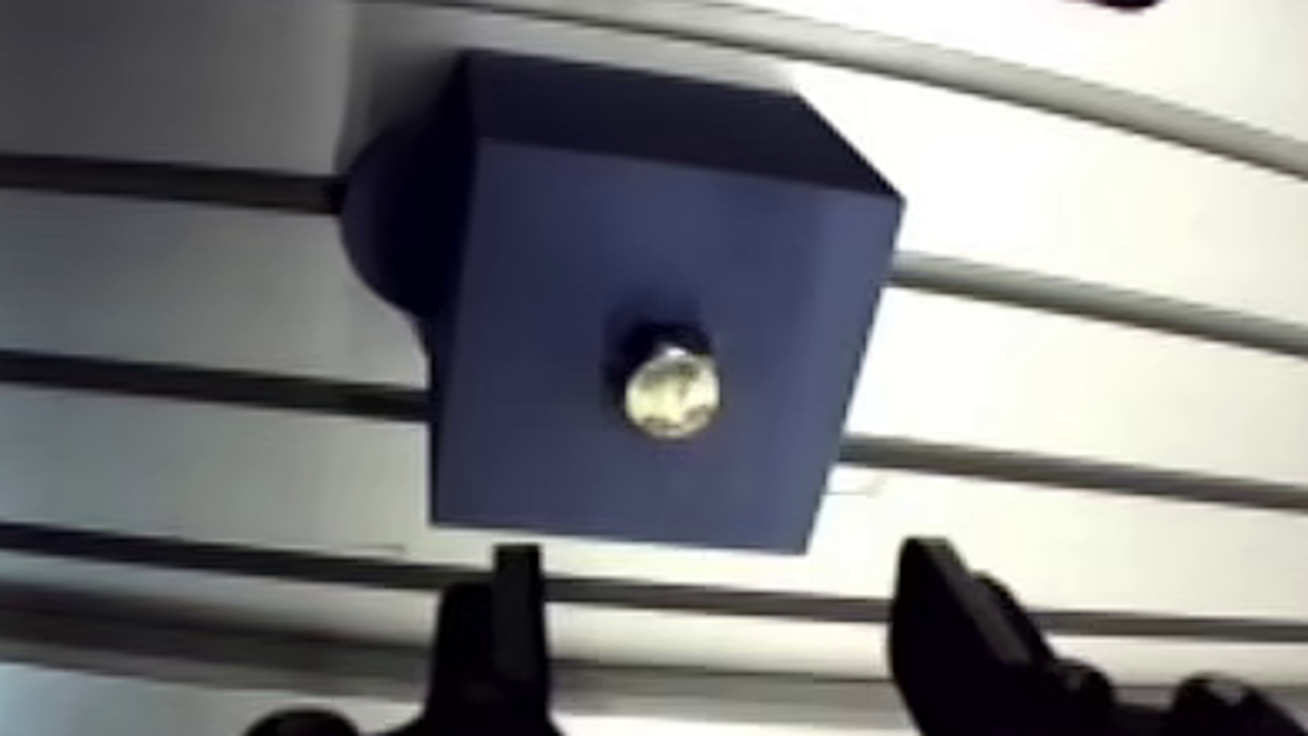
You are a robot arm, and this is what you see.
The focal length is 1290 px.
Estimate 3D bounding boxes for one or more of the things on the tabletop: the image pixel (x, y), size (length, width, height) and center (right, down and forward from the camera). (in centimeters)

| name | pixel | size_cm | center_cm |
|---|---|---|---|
| blue box | [587, 212] | [7.9, 7.4, 7.2] | [-0.7, -1.9, 25.2] |

